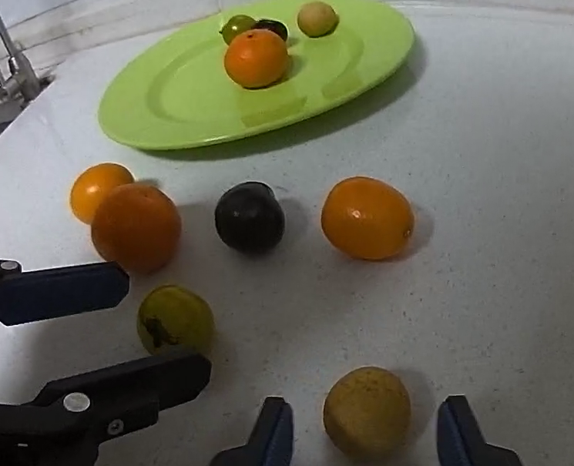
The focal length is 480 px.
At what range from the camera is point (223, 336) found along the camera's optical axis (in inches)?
6.83

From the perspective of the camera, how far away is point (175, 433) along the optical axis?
0.492 ft

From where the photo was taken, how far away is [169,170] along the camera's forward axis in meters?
0.260

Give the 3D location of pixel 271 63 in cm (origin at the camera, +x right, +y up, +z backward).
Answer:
(-1.2, 10.3, -27.7)

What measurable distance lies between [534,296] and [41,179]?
0.305m

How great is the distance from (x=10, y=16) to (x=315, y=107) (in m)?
0.523

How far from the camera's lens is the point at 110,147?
0.299m

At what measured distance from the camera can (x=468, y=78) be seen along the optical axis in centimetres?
26.4

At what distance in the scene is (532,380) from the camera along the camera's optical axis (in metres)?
0.132

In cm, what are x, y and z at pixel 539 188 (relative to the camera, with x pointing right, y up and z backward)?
(11.1, 2.2, -18.9)

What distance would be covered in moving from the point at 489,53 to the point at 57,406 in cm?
31.1

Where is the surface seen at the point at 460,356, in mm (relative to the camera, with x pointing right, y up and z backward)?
(57, -40, -145)

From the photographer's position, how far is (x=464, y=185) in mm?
200

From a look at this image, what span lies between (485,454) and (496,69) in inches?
10.08

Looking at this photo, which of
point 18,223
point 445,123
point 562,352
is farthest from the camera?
point 18,223

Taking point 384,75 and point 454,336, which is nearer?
point 454,336

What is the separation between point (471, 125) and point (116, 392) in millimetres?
207

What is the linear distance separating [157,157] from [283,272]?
128 mm

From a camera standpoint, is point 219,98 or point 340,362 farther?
point 219,98

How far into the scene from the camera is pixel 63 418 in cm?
9.5

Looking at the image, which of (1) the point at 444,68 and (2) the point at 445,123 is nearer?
(2) the point at 445,123

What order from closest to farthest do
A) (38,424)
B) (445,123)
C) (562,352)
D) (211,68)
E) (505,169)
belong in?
1. (38,424)
2. (562,352)
3. (505,169)
4. (445,123)
5. (211,68)

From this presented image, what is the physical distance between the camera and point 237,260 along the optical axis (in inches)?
7.83
